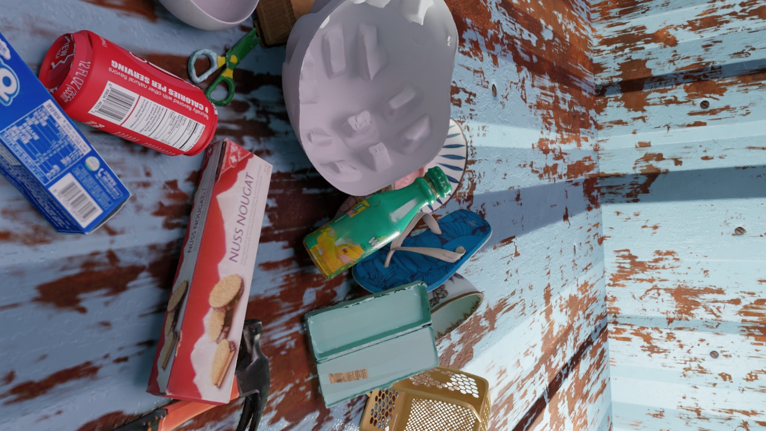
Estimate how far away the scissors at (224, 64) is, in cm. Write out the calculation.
Opposite edges: (187, 70), (259, 42)
Physical size across the line of sight: about 9.1 cm
Apparent size = sqrt((259 - 187)^2 + (70 - 42)^2) = 77 px
Focal length: about 550 px
Depth = focal length * physical size / apparent size = 550 * 9.1 / 77 = 65.0 cm
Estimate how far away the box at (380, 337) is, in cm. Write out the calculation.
Opposite edges: (315, 361), (433, 328)
Physical size across the line of sight: about 17.4 cm
Apparent size = sqrt((433 - 315)^2 + (361 - 328)^2) = 123 px
Depth = focal length * physical size / apparent size = 550 * 17.4 / 123 = 77.8 cm
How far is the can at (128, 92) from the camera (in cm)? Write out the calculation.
Opposite edges: (44, 56), (210, 141)
Physical size across the line of sight: about 17.2 cm
Apparent size = sqrt((210 - 44)^2 + (141 - 56)^2) = 186 px
Depth = focal length * physical size / apparent size = 550 * 17.2 / 186 = 50.9 cm
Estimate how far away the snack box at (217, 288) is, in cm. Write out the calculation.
Opposite edges: (240, 145), (183, 399)
Physical size across the line of sight: about 27.5 cm
Apparent size = sqrt((240 - 183)^2 + (399 - 145)^2) = 260 px
Depth = focal length * physical size / apparent size = 550 * 27.5 / 260 = 58.2 cm
